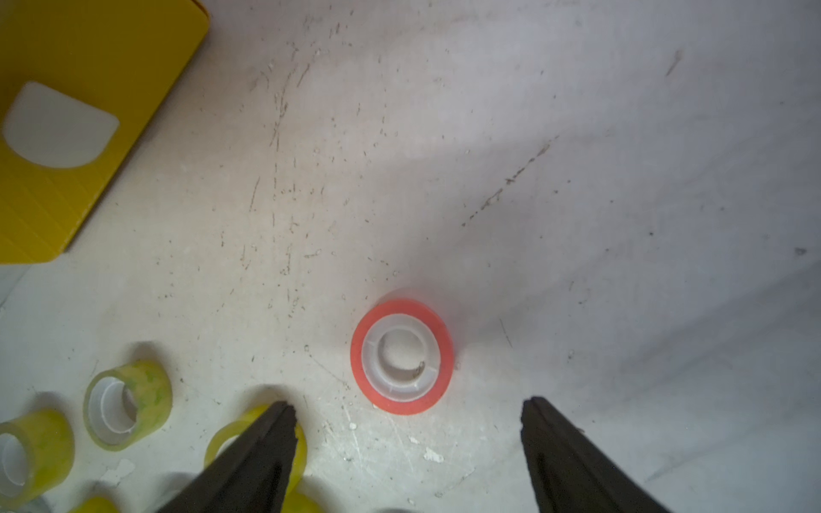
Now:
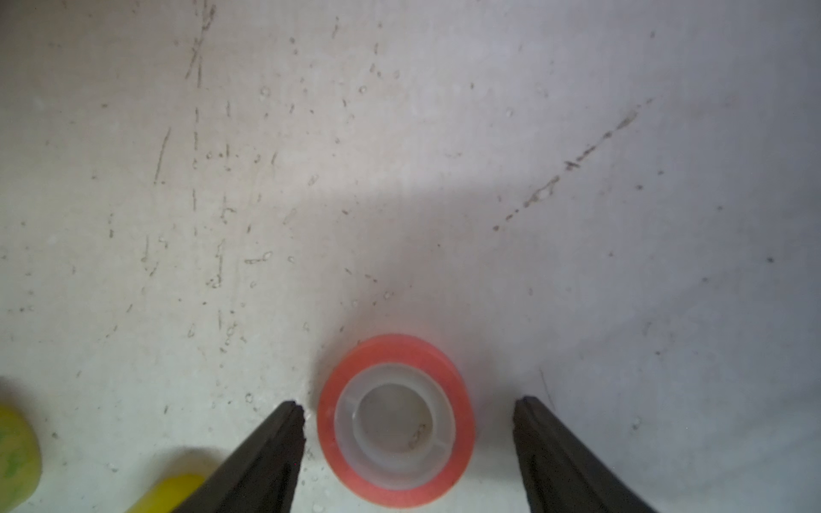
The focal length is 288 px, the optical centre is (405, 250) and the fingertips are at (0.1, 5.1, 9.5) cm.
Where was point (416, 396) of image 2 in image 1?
[414, 337]
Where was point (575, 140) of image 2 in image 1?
[511, 165]
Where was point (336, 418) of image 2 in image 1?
[362, 356]
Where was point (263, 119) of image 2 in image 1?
[315, 167]
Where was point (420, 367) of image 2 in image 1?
[416, 316]
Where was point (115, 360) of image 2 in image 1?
[221, 326]
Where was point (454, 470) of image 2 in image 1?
[441, 386]
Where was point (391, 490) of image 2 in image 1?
[400, 402]
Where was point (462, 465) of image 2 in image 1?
[446, 382]
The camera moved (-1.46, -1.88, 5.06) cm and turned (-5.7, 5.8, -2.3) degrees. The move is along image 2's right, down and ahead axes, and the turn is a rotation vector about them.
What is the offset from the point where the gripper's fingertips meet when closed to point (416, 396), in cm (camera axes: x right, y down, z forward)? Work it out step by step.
Same point in image 1: (414, 337)
Lens distortion: small
Without the rotation = (414, 337) rotated by (5.7, -5.8, 2.3) degrees = (382, 306)
Parallax in y = 306 - 396 = -90 px
Pixels from centre = 306 - 250 = 56 px
Depth = (focal length × move down - pixels from centre × move ahead) / parallax = (288 × (-1.88) - 56 × 5.06) / (-90) = (-541.44 - 283.36) / (-90) = -824.8 / (-90) = 9.2 cm
Right of the camera ≈ 0.4 cm
Down from the camera ≈ 4.3 cm
Offset = (right, down, depth) - fingertips = (0.4, 4.3, 9.2) - (0.1, 5.1, 9.5) = (0.3, -0.8, -0.3) cm
If I closed now, would that point be between the fingertips? yes
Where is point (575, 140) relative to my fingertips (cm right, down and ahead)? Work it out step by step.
Same point in image 1: (511, 165)
Lens distortion: small
Without the rotation = (511, 165) rotated by (5.7, -5.8, 2.3) degrees = (486, 140)
Parallax in x = 486 - 575 = -89 px
Pixels from centre = 486 - 405 = 81 px
Depth = (focal length × move right - pixels from centre × move ahead) / parallax = (288 × (-1.46) - 81 × 5.06) / (-89) = (-420.48 - 409.86) / (-89) = -830.34 / (-89) = 9.3 cm
Right of the camera ≈ 5.5 cm
Down from the camera ≈ -3.3 cm
Offset = (right, down, depth) - fingertips = (5.5, -3.3, 9.3) - (0.1, 5.1, 9.5) = (5.4, -8.4, -0.2) cm
If I closed now, would that point be between the fingertips? no
